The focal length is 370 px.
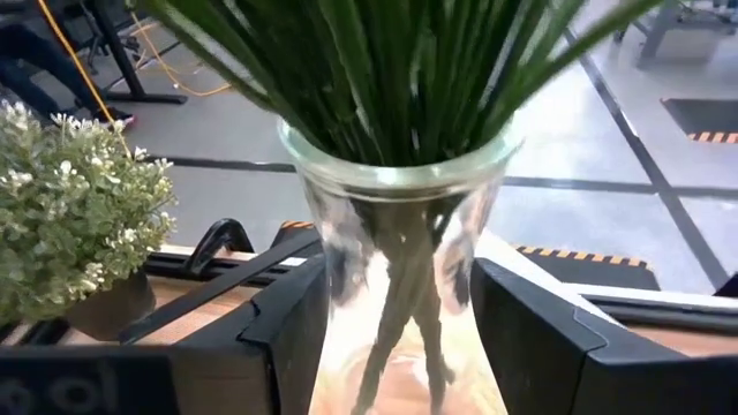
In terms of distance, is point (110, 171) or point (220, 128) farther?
point (220, 128)

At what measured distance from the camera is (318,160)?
0.068m

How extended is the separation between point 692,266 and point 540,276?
168.9cm

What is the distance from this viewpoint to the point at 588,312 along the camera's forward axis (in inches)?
2.86

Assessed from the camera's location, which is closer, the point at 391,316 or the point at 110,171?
the point at 391,316

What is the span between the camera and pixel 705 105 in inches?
91.65

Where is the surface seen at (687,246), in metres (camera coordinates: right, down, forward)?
(1.298, 0.146, 1.514)

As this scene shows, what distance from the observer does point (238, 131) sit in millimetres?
2352

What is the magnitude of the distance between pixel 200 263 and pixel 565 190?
71.37 inches

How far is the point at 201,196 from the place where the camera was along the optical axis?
75.46 inches

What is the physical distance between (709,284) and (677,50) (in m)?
2.511

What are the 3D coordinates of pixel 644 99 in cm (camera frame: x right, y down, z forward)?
(178.3, -72.6, 241.4)

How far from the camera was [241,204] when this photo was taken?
1858mm

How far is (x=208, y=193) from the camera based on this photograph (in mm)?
1938

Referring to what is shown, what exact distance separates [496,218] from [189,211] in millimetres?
1475

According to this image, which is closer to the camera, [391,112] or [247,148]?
[391,112]

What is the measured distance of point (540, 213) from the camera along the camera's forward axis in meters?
1.704

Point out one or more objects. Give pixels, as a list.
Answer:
- clear glass vase (398, 289)
